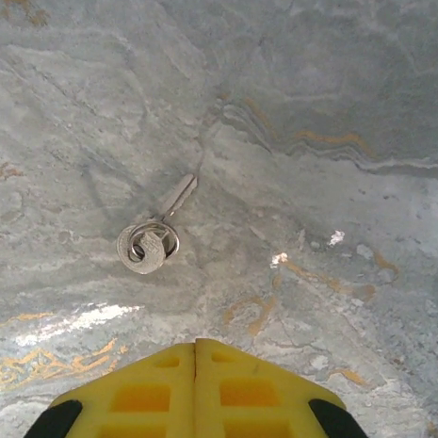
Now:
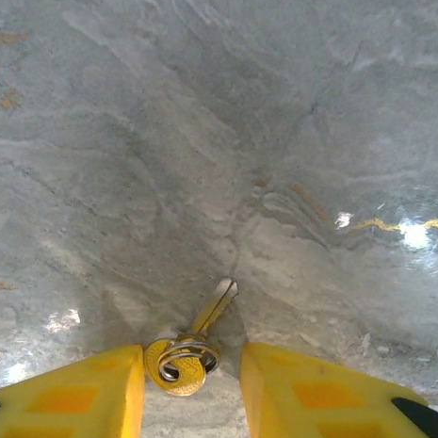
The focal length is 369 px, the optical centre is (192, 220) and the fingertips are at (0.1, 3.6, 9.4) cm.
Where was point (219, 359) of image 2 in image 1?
[183, 246]
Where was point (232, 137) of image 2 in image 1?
[202, 59]
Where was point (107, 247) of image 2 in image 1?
[102, 142]
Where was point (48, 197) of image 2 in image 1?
[60, 98]
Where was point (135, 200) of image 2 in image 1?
[127, 104]
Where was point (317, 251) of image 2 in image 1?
[264, 154]
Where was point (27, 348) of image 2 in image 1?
[27, 230]
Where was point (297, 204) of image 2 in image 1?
[248, 115]
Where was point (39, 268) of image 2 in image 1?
[45, 158]
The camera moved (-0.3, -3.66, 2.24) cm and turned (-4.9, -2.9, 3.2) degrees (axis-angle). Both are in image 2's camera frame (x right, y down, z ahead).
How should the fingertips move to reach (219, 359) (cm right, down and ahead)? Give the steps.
Same point in image 1: (183, 246)
Lens distortion: small
Corrected for the turn = (183, 246) rotated by (4.9, 2.9, -3.2) degrees = (202, 214)
Shift in y = 214 - 359 = -145 px
Pixels from centre = 214 - 220 = -6 px
Depth = (focal length * move down - pixels from centre * move ahead) / shift = (369 * (-3.66) - (-6) * 2.24) / (-145) = (-1350.54 - (-13.44)) / (-145) = -1337.1 / (-145) = 9.2 cm
Right of the camera = (x - centre x) * depth / focal length = (219 - 192) * 9.2 / 369 = 0.7 cm
Down from the camera = (y - centre y) * depth / focal length = (359 - 220) * 9.2 / 369 = 3.5 cm
From the fingertips = (right, down, depth) - fingertips = (0.7, 3.5, 9.2) - (0.1, 3.6, 9.4) = (0.6, -0.1, -0.2) cm
Is that point where the fingertips would close? yes
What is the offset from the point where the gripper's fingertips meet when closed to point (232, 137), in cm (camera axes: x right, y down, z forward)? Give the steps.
Same point in image 1: (202, 59)
Lens distortion: small
Corrected for the turn = (202, 59) rotated by (4.9, 2.9, -3.2) degrees = (211, 19)
Shift in y = 19 - 137 = -118 px
Pixels from centre = 19 - 220 = -201 px
Depth = (focal length * move down - pixels from centre * move ahead) / shift = (369 * (-3.66) - (-201) * 2.24) / (-118) = (-1350.54 - (-450.24)) / (-118) = -900.3 / (-118) = 7.6 cm
Right of the camera = (x - centre x) * depth / focal length = (232 - 192) * 7.6 / 369 = 0.8 cm
Down from the camera = (y - centre y) * depth / focal length = (137 - 220) * 7.6 / 369 = -1.7 cm
From the fingertips = (right, down, depth) - fingertips = (0.8, -1.7, 7.6) - (0.1, 3.6, 9.4) = (0.7, -5.3, -1.8) cm
Is that point where the fingertips would close? no
